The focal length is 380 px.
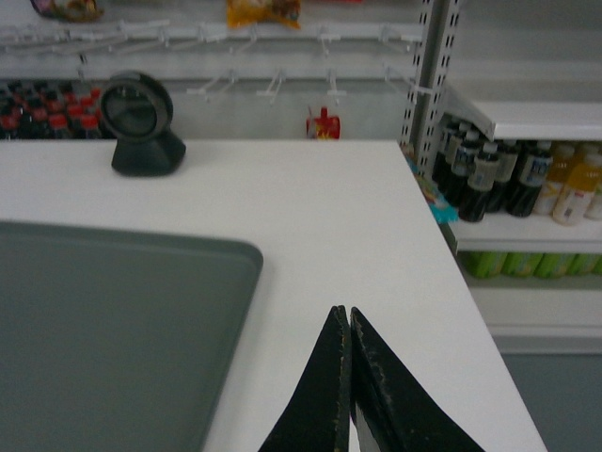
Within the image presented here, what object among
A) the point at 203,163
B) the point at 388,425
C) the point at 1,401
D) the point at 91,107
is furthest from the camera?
the point at 91,107

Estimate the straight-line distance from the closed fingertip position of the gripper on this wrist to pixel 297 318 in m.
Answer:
0.239

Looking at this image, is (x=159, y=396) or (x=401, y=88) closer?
(x=159, y=396)

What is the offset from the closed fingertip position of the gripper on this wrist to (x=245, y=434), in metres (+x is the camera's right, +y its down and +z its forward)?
(-0.052, 0.112, 0.150)

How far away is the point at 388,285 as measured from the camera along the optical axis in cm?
37.2

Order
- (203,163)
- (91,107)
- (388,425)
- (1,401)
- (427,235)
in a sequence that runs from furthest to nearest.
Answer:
(91,107) > (203,163) > (427,235) > (1,401) > (388,425)

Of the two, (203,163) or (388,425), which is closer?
(388,425)

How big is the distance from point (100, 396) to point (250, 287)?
0.468 ft

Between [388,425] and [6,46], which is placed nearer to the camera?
[388,425]

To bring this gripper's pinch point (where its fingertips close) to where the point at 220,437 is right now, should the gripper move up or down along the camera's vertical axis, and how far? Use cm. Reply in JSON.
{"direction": "down", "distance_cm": 11.3}

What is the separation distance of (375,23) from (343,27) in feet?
0.263

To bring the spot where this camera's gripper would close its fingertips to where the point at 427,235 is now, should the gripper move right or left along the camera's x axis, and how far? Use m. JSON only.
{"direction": "right", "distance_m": 0.129}

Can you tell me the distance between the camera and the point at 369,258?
0.405 metres

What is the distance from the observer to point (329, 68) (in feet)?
3.219

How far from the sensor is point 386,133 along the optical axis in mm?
1109

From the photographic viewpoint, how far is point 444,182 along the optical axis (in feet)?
3.466

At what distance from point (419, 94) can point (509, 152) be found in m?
0.298

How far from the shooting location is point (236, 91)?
101.9 cm

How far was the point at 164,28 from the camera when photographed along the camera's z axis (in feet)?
2.983

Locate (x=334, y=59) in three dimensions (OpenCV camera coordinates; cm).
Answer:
(6.5, -45.0, 97.2)

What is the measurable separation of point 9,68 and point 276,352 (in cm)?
111.2

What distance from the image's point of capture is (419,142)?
112.1cm

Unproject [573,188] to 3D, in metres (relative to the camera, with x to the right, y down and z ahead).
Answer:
(0.655, -0.111, 0.930)

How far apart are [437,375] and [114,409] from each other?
240mm

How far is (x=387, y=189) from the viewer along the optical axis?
20.52 inches

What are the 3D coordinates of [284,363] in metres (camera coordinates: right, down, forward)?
(-0.019, 0.103, 0.297)

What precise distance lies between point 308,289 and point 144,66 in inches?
34.88
